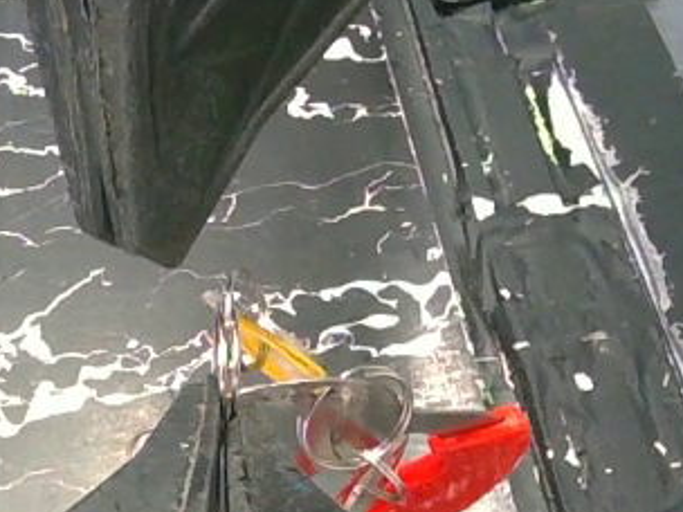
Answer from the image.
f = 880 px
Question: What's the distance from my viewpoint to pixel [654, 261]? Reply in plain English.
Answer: It's about 407 mm away.

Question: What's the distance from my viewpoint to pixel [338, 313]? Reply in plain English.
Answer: It's about 395 mm away.

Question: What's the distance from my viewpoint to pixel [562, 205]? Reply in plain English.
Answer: It's about 427 mm away.

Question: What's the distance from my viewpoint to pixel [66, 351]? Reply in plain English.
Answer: It's about 382 mm away.

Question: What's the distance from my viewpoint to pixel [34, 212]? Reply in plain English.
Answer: It's about 423 mm away.

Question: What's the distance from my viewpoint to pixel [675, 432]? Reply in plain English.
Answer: It's about 370 mm away.

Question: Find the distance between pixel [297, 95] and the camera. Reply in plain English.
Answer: Roughly 462 mm from the viewpoint.

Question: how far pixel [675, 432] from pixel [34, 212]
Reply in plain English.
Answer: The distance is about 304 mm.

